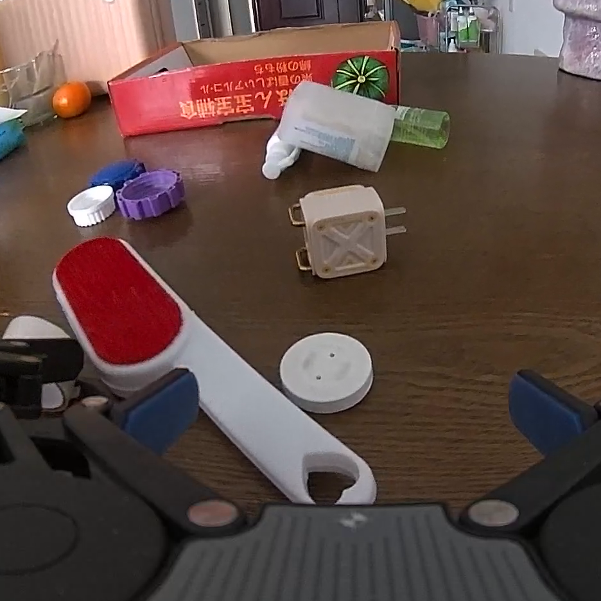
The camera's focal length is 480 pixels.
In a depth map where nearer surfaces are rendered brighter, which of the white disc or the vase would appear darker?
The vase
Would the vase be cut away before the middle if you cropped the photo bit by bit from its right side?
Yes
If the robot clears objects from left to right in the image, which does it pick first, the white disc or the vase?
The white disc
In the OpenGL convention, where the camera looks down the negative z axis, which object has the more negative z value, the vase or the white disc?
The vase
